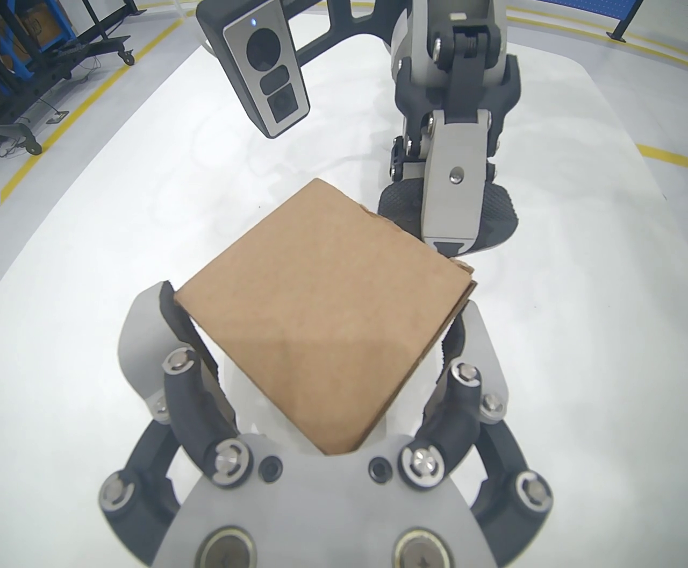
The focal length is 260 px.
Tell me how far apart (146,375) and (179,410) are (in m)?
0.020

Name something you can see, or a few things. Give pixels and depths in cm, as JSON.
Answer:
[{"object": "carton", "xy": [328, 322], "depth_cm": 8.9}]

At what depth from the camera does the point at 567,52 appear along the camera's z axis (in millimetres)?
1607

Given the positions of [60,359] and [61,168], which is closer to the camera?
[60,359]

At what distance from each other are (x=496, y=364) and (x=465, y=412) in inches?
1.07

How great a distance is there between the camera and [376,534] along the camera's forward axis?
0.047 metres

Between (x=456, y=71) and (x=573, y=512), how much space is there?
0.217 meters

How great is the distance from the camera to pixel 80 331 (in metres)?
0.167

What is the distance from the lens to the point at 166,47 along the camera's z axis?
1.764 m

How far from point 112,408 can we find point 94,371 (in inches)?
1.16

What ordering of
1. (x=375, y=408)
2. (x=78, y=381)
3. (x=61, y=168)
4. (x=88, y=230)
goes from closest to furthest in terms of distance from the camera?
(x=375, y=408) → (x=78, y=381) → (x=88, y=230) → (x=61, y=168)

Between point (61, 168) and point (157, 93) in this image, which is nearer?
point (157, 93)

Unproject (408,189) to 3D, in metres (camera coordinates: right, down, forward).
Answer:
(0.039, -0.049, 0.125)

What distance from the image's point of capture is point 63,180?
45.51 inches

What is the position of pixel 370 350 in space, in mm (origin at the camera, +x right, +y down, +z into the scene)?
(14, 21, 85)

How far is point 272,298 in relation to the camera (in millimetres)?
93

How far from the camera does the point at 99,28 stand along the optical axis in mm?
1851

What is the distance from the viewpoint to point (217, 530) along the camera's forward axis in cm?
4.7
